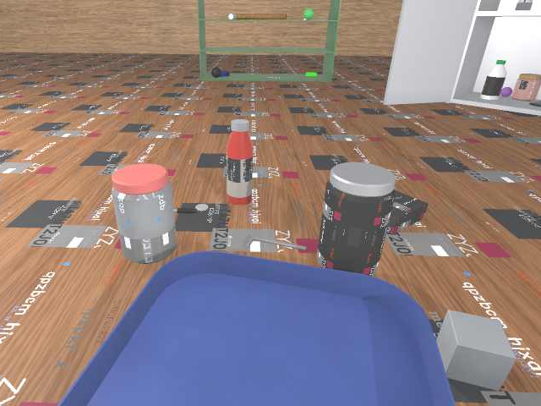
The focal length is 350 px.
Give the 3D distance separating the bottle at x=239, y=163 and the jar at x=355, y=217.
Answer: About 24.6 cm.
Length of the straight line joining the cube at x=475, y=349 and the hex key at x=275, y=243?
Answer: About 27.0 cm.
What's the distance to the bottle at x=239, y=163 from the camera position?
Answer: About 58.7 cm.
